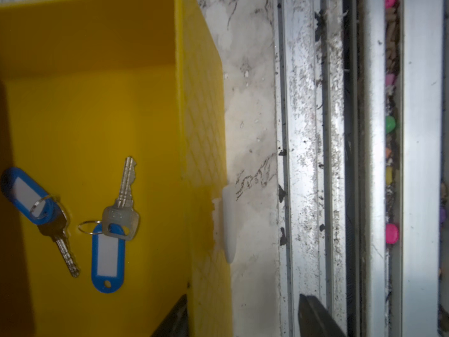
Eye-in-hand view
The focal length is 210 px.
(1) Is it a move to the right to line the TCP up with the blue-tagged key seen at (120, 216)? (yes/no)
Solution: No
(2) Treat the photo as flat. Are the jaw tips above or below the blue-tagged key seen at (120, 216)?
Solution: Below
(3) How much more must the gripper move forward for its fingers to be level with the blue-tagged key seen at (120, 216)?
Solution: 6 centimeters
